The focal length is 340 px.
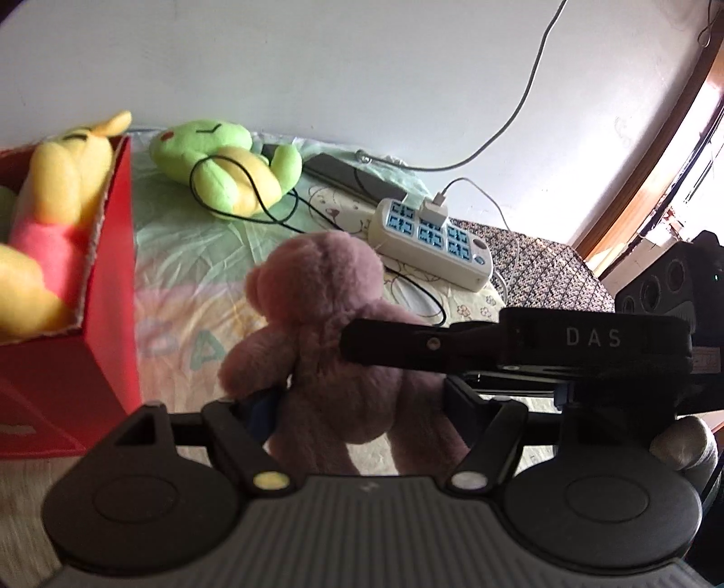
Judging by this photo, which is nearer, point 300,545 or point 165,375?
point 300,545

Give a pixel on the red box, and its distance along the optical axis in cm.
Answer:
(109, 290), 13.8 cm

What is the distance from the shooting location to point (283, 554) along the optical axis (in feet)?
0.129

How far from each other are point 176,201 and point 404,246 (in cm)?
28.1

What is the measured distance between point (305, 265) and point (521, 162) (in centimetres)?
83.7

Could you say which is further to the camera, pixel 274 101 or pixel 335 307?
pixel 274 101

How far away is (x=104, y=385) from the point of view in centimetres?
11.1

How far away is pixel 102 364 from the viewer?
0.108m

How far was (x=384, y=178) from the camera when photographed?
0.552 m

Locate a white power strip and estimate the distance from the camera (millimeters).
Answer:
(435, 244), 403 millimeters

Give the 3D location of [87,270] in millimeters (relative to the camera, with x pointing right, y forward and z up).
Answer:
(-120, 103, 13)

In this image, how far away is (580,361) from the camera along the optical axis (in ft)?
0.285

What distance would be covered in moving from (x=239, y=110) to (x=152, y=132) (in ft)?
0.508

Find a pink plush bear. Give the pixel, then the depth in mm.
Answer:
[326,326], 132 mm

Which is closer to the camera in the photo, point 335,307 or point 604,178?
point 335,307

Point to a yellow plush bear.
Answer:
(50, 217)

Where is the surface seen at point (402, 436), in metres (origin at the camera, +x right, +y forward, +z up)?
(0.011, 0.126, -0.054)

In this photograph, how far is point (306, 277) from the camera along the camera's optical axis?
0.134m

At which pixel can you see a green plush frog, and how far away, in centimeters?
(226, 168), 30.4 centimeters

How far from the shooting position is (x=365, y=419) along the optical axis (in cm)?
12.1

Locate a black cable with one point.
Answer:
[245, 199]

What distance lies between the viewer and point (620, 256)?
1.271m

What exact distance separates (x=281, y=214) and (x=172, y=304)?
180mm
